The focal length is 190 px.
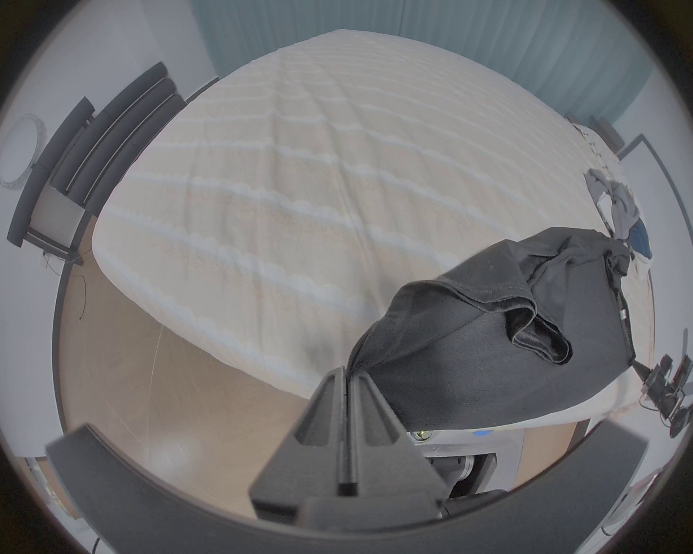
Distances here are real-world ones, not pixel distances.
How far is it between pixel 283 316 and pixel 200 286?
0.10 m

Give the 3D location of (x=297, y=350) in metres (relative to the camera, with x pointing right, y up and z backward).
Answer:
(-0.041, -0.063, -0.151)

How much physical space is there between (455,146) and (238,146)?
31.6 centimetres

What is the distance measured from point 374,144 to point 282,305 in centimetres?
22.4

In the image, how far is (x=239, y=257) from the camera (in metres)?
0.17

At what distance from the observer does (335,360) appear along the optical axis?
0.15 metres

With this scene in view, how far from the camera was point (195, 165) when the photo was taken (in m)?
0.20

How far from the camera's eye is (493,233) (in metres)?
0.18

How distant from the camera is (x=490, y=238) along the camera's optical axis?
0.18m

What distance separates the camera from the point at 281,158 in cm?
20.2

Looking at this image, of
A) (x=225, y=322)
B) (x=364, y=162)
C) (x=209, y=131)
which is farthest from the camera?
(x=209, y=131)

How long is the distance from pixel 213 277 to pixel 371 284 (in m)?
0.15

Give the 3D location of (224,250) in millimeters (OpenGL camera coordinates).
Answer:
(-124, 27, -170)

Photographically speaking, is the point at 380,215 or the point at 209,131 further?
the point at 209,131

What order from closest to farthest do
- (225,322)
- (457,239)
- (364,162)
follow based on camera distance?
(225,322) → (457,239) → (364,162)

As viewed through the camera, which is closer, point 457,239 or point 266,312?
point 266,312

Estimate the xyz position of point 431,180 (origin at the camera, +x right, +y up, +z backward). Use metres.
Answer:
(0.102, 0.115, -0.198)

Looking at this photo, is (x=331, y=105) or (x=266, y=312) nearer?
(x=266, y=312)

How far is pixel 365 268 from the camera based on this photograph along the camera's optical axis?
17.0cm

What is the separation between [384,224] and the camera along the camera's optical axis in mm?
181

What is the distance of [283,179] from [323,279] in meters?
0.13

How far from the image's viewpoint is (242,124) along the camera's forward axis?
0.22 metres

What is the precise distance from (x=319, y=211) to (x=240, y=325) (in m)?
0.13
